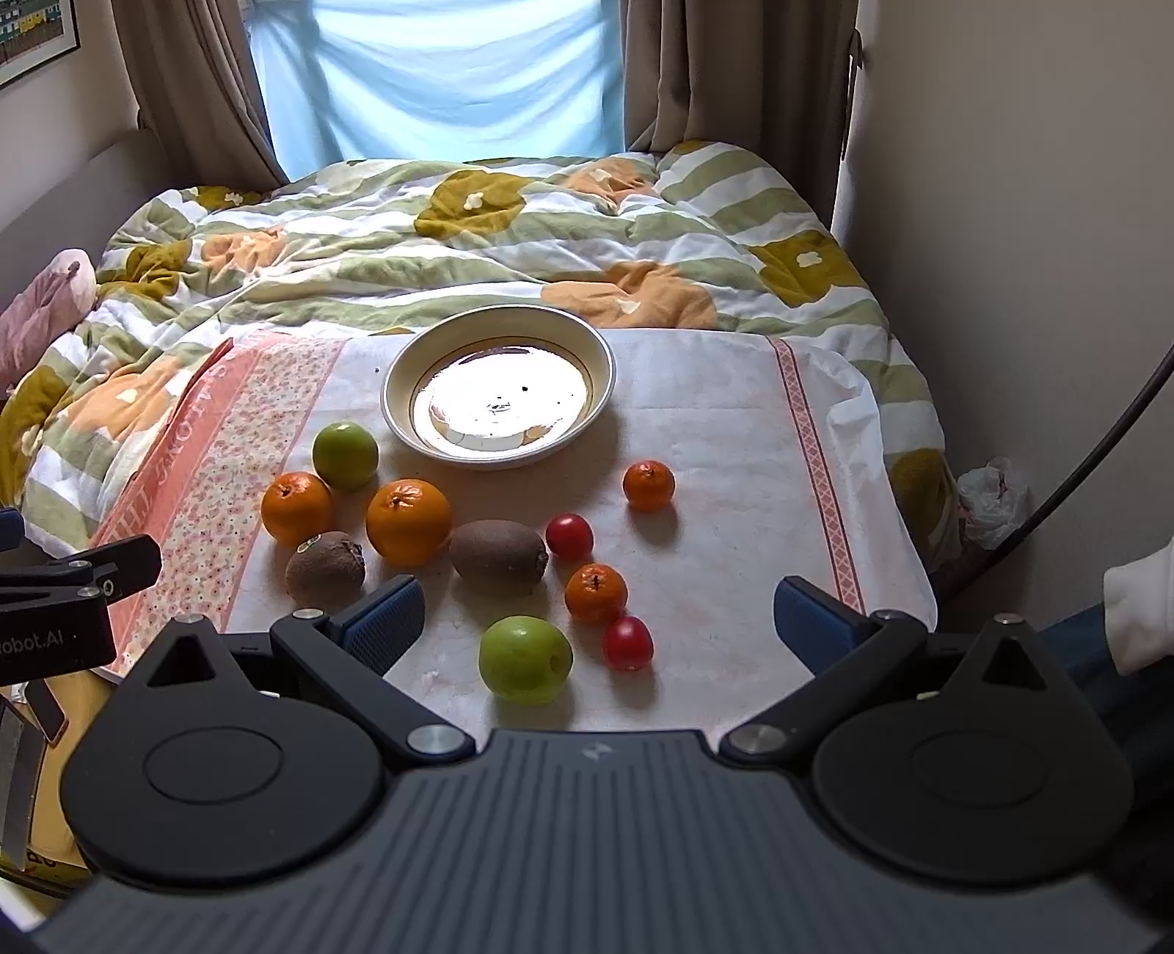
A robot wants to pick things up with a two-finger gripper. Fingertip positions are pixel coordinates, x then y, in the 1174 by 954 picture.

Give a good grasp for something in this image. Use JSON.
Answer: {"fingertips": [[468, 688], [587, 645]]}

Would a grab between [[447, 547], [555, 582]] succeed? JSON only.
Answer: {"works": false, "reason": "blocked"}

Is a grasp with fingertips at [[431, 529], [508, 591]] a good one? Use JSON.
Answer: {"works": false, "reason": "finger_hits_object"}

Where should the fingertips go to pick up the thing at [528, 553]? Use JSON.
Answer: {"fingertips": [[504, 622], [519, 516]]}

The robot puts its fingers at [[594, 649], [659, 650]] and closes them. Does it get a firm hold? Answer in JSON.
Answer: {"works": true}

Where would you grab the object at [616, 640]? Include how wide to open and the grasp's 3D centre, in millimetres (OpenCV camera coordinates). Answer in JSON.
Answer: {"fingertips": [[587, 644], [668, 652]], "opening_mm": 50, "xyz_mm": [21, 122, 321]}

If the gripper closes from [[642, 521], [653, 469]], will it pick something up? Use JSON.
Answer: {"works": true}

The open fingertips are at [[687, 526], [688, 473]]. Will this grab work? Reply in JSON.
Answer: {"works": false, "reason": "misses"}

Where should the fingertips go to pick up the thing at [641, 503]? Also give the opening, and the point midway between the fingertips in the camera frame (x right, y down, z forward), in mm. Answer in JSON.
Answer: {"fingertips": [[610, 492], [684, 495]], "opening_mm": 53, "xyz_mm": [39, 31, 397]}

